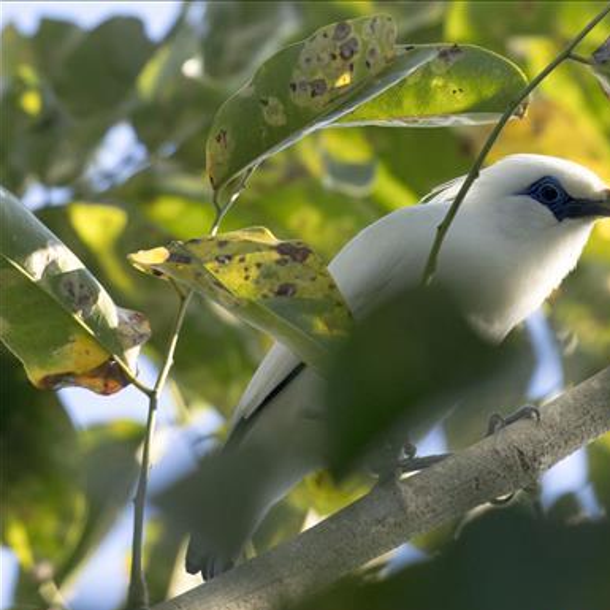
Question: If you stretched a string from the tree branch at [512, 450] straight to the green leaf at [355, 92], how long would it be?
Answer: Around 158 mm.

